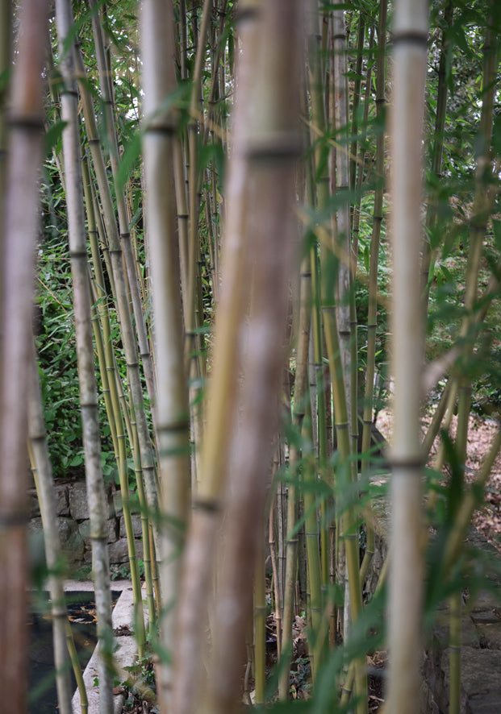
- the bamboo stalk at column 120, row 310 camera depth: 3.51 m
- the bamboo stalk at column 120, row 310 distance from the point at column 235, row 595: 1.45 m
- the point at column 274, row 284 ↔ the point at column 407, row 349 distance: 0.38 m
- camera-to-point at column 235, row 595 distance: 2.35 m
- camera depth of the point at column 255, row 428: 2.34 m
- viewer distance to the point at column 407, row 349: 2.41 m
